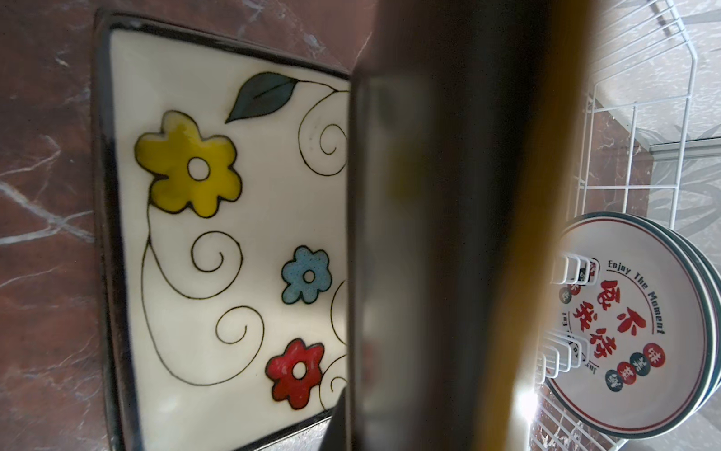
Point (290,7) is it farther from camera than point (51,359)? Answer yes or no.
yes
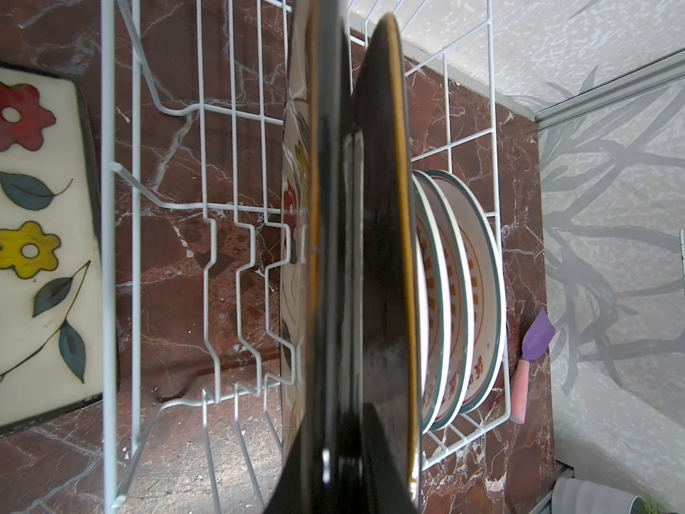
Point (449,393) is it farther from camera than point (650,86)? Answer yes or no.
no
